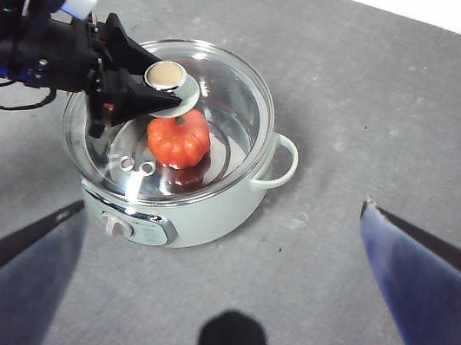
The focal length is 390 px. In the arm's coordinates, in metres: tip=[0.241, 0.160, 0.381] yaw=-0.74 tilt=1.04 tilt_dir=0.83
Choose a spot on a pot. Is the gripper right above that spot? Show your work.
Pot: at (219, 216)
Where the gripper would land: below the image
Error right in the image ≈ -0.002 m
Error up in the image ≈ 0.135 m
Image right, in the arm's axes = (cos(yaw), sin(yaw)) = (cos(-0.74), sin(-0.74)) = (0.738, -0.674)
Image up, in the arm's axes = (-sin(yaw), cos(yaw)) = (0.674, 0.738)
Move = error right × image right + error up × image up = -0.002 × (0.738, -0.674) + 0.135 × (0.674, 0.738) = (0.090, 0.101) m
Target = tip + move = (0.241, 0.160) + (0.090, 0.101) = (0.331, 0.261) m
Length of the move = √(0.090² + 0.101²) = 0.135 m
Lined up (within 0.02 m)? 0.135 ≥ 0.02, so no
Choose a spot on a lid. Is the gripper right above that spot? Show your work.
Lid: at (236, 94)
Where the gripper would land: below the image
Error right in the image ≈ 0.018 m
Error up in the image ≈ 0.304 m
Image right, in the arm's axes = (cos(yaw), sin(yaw)) = (cos(-0.74), sin(-0.74)) = (0.738, -0.674)
Image up, in the arm's axes = (-sin(yaw), cos(yaw)) = (0.674, 0.738)
Move = error right × image right + error up × image up = 0.018 × (0.738, -0.674) + 0.304 × (0.674, 0.738) = (0.218, 0.212) m
Target = tip + move = (0.241, 0.160) + (0.218, 0.212) = (0.459, 0.372) m
Length of the move = √(0.218² + 0.212²) = 0.304 m
Lined up (within 0.02 m)? 0.304 ≥ 0.02, so no
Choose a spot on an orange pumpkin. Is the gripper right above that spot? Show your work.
Orange pumpkin: at (177, 141)
Where the gripper would land: below the image
Error right in the image ≈ -0.052 m
Error up in the image ≈ 0.219 m
Image right, in the arm's axes = (cos(yaw), sin(yaw)) = (cos(-0.74), sin(-0.74)) = (0.738, -0.674)
Image up, in the arm's axes = (-sin(yaw), cos(yaw)) = (0.674, 0.738)
Move = error right × image right + error up × image up = -0.052 × (0.738, -0.674) + 0.219 × (0.674, 0.738) = (0.109, 0.197) m
Target = tip + move = (0.241, 0.160) + (0.109, 0.197) = (0.350, 0.357) m
Length of the move = √(0.109² + 0.197²) = 0.225 m
Lined up (within 0.02 m)? 0.225 ≥ 0.02, so no
